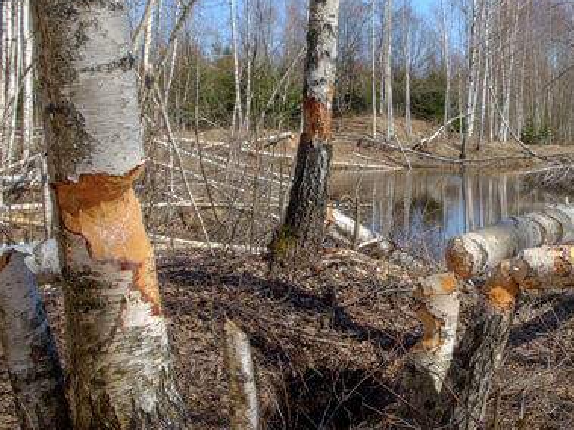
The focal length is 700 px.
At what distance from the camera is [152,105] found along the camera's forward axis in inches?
259

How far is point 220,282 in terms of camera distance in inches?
182

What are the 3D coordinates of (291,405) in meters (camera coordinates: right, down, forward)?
(0.04, 1.02, 3.81)

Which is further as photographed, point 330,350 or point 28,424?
point 330,350

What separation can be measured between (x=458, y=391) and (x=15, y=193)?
6.88 m

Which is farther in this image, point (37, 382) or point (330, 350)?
point (330, 350)

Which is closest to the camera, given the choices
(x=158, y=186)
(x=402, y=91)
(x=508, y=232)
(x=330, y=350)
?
(x=508, y=232)

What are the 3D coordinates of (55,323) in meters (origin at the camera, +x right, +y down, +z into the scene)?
(-1.31, 0.63, 4.40)

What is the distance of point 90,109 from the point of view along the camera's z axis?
2.17m

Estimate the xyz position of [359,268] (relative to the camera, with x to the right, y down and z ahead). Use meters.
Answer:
(0.51, 0.37, 4.79)

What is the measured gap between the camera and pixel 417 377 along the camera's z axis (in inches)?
115

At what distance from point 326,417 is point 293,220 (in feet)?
4.96

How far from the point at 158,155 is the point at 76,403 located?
5512mm

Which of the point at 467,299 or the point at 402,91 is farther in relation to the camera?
the point at 402,91

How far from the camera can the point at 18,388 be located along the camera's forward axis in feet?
8.14

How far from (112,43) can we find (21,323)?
957 mm

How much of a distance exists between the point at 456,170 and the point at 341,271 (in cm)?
1931

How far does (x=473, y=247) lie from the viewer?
2729 millimetres

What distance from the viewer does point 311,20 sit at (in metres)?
4.81

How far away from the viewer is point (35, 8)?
2.19m

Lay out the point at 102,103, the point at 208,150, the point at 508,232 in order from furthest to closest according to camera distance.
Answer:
the point at 208,150 → the point at 508,232 → the point at 102,103

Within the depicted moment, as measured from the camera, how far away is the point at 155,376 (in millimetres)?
2340

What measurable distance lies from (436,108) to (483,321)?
3104 cm
